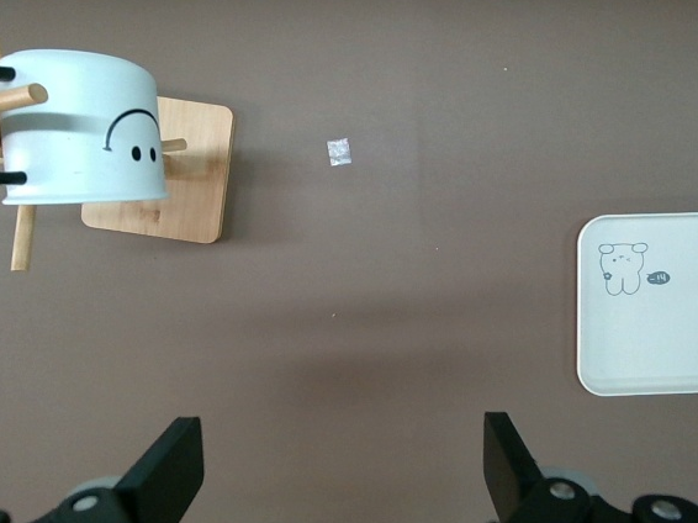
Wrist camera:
Depth-wise, along the approach, the cup lies in front of the fingers by 12 cm.
Lining my fingers up with the cup takes a sideways move of 16 cm left.
Seen from the wrist camera, the cup sits off the gripper axis vertically, at 11 cm up.
